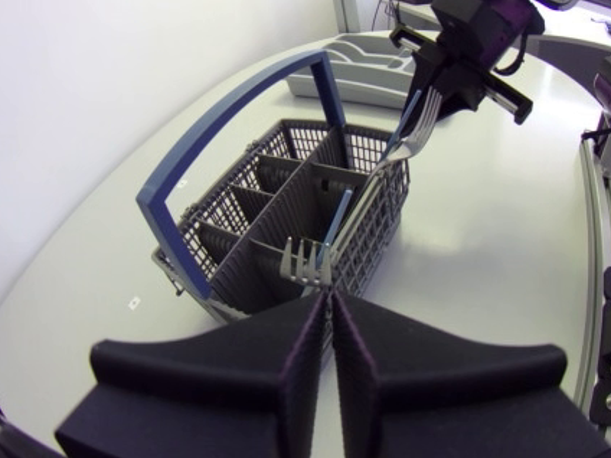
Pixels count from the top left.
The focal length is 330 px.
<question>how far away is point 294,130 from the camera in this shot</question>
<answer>about 37.8 centimetres</answer>
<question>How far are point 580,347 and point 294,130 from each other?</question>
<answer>about 40.0 centimetres</answer>
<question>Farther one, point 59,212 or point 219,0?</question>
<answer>point 219,0</answer>
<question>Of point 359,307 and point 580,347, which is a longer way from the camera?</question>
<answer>point 580,347</answer>
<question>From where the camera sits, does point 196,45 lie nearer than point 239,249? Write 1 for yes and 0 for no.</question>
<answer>0</answer>
